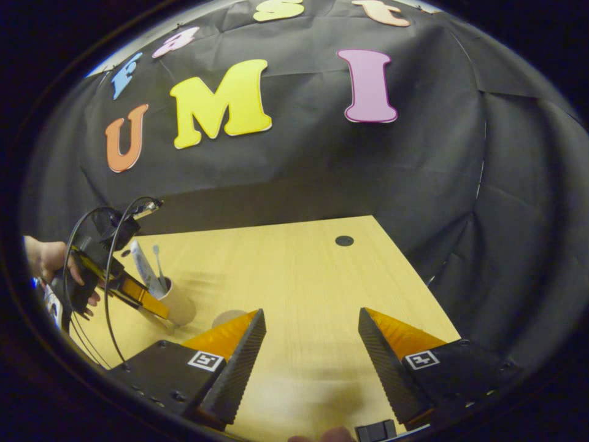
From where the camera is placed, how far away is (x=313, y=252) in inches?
23.34

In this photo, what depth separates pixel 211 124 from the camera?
602mm

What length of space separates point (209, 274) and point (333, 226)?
46.9 centimetres

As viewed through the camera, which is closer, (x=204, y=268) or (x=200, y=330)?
(x=200, y=330)

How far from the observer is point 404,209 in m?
0.671

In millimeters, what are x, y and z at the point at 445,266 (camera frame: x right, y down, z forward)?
(741, 253, 745)

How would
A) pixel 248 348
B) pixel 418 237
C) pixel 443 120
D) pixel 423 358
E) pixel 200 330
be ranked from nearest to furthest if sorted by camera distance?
pixel 423 358 → pixel 248 348 → pixel 200 330 → pixel 443 120 → pixel 418 237

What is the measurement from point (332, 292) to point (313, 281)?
2.56 inches

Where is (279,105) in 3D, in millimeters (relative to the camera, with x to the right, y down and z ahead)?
(-60, -433, 552)

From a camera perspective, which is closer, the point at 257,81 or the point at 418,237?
the point at 257,81

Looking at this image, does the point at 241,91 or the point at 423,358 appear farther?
the point at 241,91

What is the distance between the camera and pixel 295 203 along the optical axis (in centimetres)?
72.6

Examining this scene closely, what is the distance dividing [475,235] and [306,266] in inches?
28.35

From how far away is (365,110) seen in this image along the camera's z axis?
1.698ft

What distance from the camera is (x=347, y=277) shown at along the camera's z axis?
18.49 inches

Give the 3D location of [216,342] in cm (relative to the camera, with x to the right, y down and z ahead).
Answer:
(-5.0, 8.2, 9.2)

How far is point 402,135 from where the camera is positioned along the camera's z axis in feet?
1.776

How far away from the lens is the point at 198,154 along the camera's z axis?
2.169 ft

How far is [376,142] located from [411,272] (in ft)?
1.568

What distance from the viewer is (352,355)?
27.1 cm

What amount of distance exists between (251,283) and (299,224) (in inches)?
13.21

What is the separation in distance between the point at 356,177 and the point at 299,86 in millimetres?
415

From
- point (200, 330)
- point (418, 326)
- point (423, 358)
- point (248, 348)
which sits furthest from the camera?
point (200, 330)
